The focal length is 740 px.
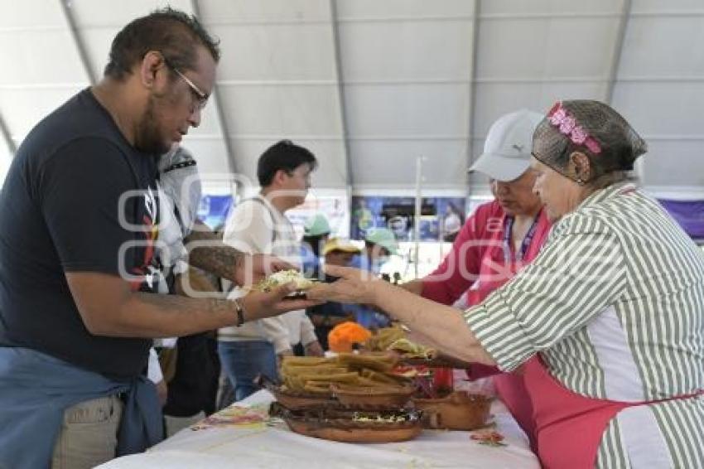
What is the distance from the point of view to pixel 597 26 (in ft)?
35.0

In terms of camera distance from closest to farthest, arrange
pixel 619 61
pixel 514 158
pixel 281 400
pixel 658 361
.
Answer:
pixel 658 361 < pixel 281 400 < pixel 514 158 < pixel 619 61

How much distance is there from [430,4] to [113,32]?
4.97 m

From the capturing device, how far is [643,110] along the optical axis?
11.4 metres

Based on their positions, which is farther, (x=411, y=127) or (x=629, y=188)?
(x=411, y=127)

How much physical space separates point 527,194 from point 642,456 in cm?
130

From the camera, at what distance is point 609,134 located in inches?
67.4

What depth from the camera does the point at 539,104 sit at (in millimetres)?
11438

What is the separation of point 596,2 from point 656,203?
964cm

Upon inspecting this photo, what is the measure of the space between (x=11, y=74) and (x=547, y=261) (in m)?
12.3

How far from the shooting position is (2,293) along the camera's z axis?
5.50 feet

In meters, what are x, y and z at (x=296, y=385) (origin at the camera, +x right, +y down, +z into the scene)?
(-0.16, 0.43, 2.13)

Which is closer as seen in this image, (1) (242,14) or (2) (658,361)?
(2) (658,361)

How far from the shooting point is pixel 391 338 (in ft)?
9.81

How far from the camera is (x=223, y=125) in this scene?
1240 cm

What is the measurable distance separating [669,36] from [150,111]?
414 inches

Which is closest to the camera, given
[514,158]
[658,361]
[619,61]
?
[658,361]

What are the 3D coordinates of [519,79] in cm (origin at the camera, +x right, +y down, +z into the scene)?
(256, -236, 1130)

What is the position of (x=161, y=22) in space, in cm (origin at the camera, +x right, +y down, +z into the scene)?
(-44, -49, 172)

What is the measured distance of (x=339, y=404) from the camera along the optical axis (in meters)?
1.93

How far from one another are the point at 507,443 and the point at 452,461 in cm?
28

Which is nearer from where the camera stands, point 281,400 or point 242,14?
point 281,400

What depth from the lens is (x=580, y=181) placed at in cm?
177
